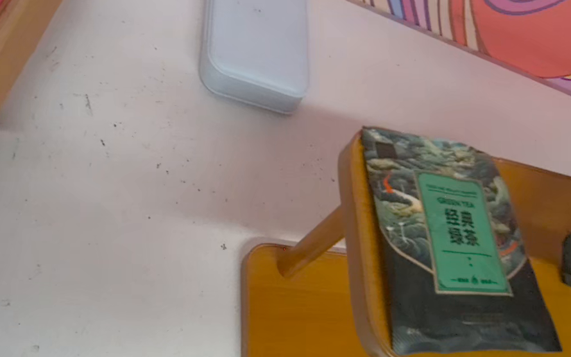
Is the point at [462, 95] nearer to the camera than the point at [386, 210], or the other way round? -> Going with the point at [386, 210].
Is the point at [74, 107] nearer to the camera than the point at [312, 61], or the other way round? -> Going with the point at [74, 107].
Is the point at [373, 268] nearer to the camera than the point at [33, 112], or the other way round? -> Going with the point at [373, 268].
Judging from the image, how far is the point at [74, 107] from the point at [33, 112] in millimetres? -> I'd say 26mm.
In three-dimensional space, how far apart are the point at [462, 95] and the point at [312, 61] in millimetres? -> Looks like 188mm.
